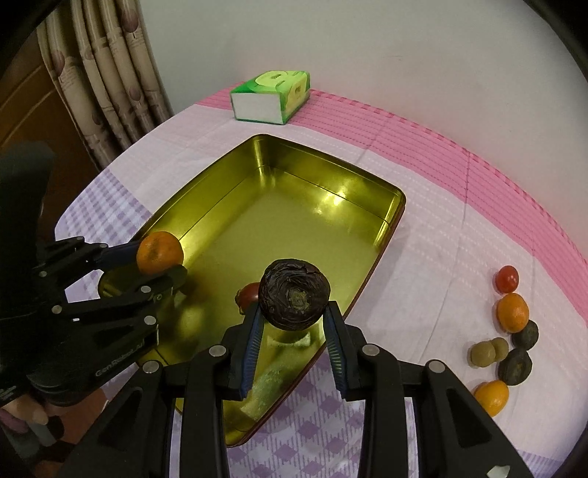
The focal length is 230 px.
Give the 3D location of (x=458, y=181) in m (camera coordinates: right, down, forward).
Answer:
(0.238, -0.098, 0.251)

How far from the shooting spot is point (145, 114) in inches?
27.73

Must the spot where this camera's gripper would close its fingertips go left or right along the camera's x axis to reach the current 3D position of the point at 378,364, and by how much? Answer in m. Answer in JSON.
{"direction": "right", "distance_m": 0.029}

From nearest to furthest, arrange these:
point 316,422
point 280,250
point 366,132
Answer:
1. point 316,422
2. point 280,250
3. point 366,132

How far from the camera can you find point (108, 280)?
152 mm

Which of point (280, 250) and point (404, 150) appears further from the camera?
point (404, 150)

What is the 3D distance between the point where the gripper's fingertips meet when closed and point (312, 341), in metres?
0.052

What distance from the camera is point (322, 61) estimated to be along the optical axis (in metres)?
0.334

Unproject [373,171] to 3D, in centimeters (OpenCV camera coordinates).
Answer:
(10.1, -9.8, 26.1)

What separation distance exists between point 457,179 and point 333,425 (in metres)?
0.336

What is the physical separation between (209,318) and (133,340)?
0.312 ft

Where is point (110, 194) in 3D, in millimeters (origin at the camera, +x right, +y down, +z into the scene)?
(-300, -91, 276)

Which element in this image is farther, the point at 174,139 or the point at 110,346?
the point at 174,139

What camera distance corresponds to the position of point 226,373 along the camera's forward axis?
0.070 m

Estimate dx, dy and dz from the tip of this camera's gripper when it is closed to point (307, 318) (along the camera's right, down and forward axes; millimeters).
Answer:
(6, -3, -21)

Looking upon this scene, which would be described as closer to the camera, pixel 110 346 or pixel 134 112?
pixel 110 346

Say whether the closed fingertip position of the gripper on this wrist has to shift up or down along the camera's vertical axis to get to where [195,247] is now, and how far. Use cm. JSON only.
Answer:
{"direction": "up", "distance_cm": 3.9}

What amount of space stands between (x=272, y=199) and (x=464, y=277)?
221mm

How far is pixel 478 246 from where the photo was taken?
0.198 meters

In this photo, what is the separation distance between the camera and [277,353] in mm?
162

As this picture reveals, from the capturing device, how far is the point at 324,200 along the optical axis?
0.234 m

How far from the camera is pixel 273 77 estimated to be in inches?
12.10

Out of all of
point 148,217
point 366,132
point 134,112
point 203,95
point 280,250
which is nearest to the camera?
point 280,250

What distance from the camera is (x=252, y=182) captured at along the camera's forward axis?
253 millimetres

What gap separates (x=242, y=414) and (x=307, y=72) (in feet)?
1.660

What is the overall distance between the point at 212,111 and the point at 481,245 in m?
0.512

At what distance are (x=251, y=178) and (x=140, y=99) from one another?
0.910 metres
